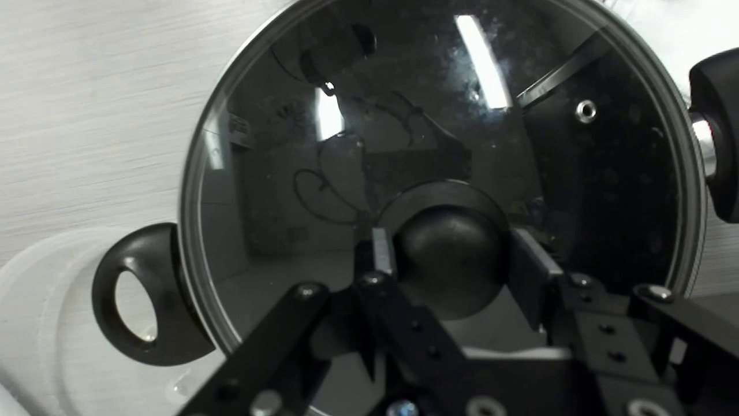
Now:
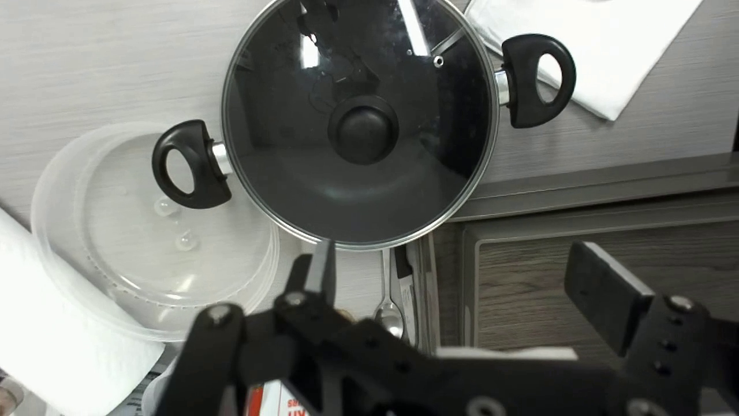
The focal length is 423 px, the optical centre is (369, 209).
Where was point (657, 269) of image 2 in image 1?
out of view
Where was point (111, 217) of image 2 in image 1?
[88, 351]
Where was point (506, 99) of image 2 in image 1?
[710, 173]
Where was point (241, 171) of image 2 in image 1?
[228, 306]
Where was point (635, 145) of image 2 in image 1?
out of view
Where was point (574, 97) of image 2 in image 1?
out of view
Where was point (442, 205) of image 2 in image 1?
hidden
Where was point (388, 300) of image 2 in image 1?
out of view
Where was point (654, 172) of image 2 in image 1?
out of view
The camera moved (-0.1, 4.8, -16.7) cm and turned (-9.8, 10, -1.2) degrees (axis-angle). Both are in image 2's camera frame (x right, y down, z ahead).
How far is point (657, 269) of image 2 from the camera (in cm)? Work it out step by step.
In image 1: out of view, so can't triangulate
Depth by eye ~ 42.4 cm
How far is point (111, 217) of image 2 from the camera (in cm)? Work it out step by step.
In image 1: (88, 351)
Lens distortion: small
With the camera's turn undone = (88, 351) rotated by (9.8, -10, 1.2) degrees = (-20, 281)
Disparity in x = -20 - 111 = -131 px
Pixels from centre = -20 - 369 = -389 px
Depth = (focal length * move right - pixels from centre * move ahead) / disparity = (423 * (-0.1) - (-389) * (-16.7)) / (-131) = (-42.3 - 6496.3) / (-131) = -6538.6 / (-131) = 49.9 cm
